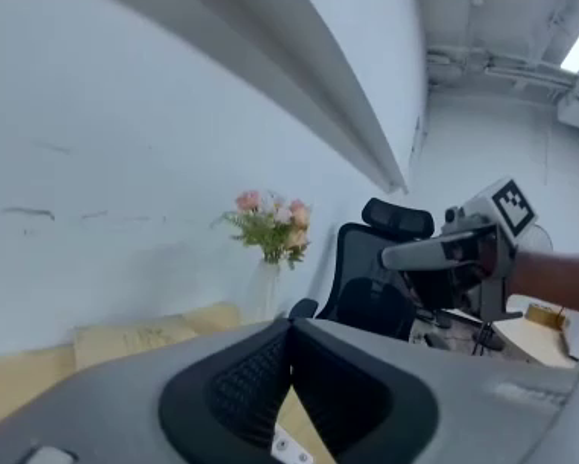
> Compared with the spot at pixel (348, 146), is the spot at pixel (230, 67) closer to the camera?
yes
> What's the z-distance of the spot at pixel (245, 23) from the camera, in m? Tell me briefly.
Depth: 0.397 m.
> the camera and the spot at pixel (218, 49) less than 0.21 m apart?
no
